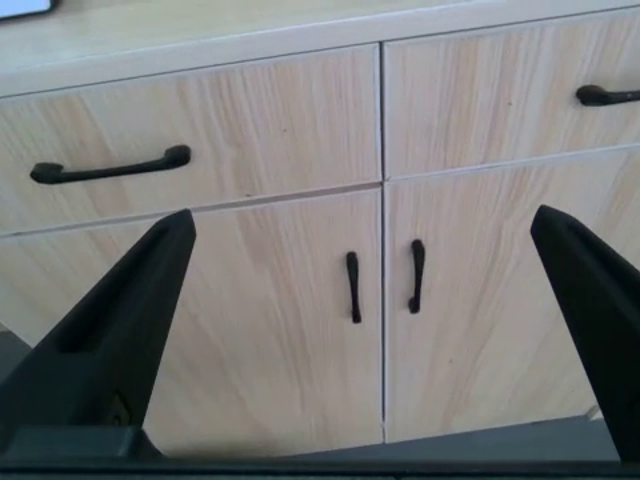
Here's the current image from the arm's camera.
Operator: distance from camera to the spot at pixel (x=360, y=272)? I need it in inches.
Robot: 20.4in
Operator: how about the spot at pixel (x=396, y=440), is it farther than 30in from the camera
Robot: Yes
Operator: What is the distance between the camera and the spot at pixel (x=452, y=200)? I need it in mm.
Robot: 439mm
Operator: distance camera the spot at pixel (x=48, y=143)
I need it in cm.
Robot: 34.5cm
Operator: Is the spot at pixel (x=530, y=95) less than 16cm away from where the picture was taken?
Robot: No
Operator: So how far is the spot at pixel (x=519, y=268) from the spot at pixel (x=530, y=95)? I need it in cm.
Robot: 26.3cm
